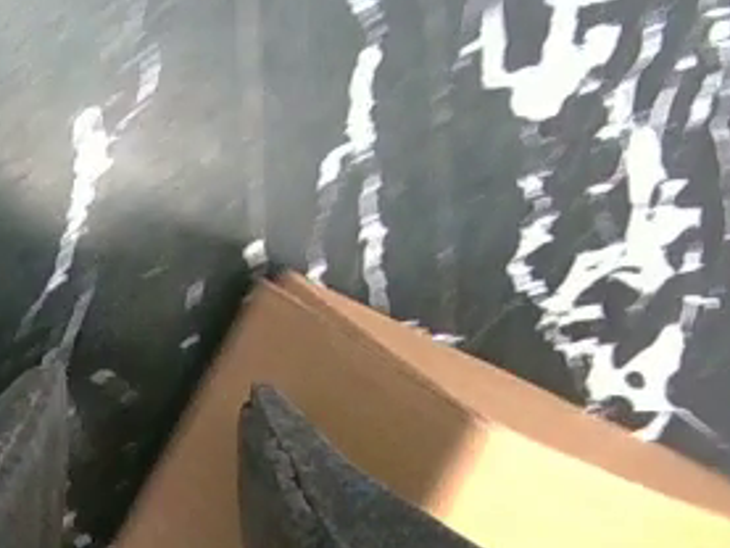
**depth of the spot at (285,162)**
~17.0 cm

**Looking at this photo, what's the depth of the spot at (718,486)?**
~25.0 cm

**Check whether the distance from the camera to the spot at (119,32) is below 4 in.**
no

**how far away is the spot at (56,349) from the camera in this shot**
~15.5 cm

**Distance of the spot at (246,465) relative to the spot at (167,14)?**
~6.5 cm

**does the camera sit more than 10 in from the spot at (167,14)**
no

